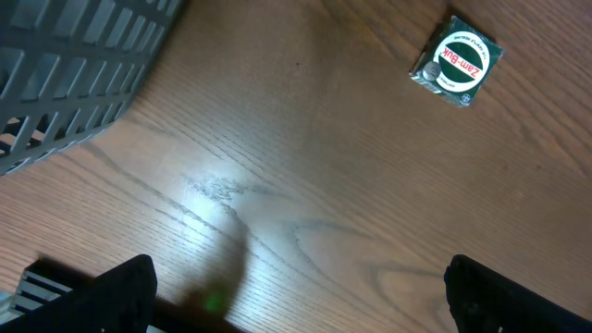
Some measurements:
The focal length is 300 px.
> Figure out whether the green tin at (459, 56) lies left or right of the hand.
Right
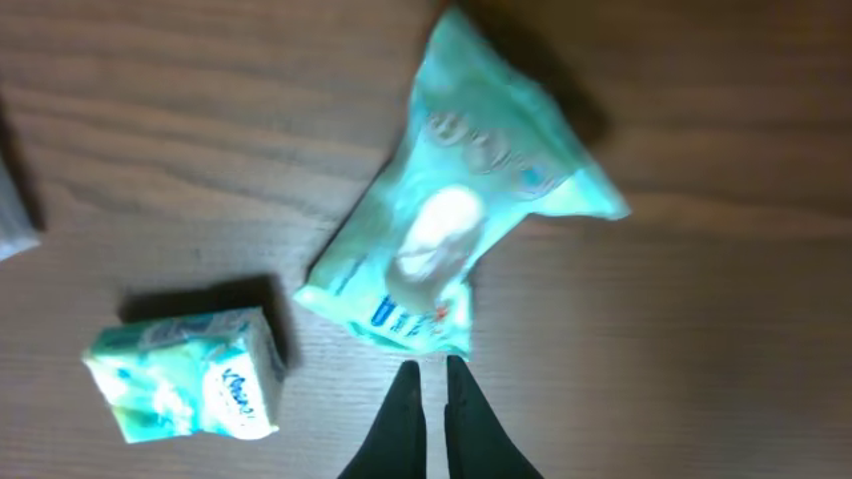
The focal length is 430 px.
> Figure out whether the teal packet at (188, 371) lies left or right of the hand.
Left
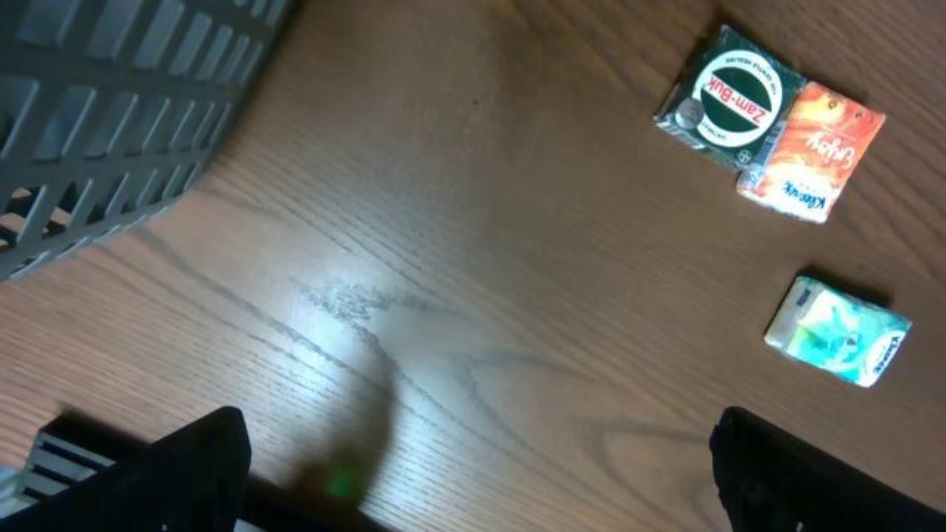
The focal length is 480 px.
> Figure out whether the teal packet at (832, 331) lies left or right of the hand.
Right
